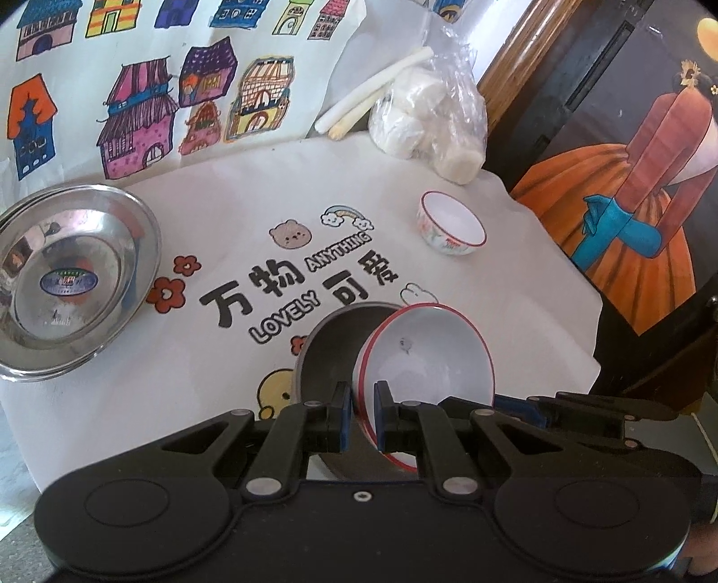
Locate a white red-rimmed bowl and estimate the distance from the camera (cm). (426,354), 19.4 centimetres
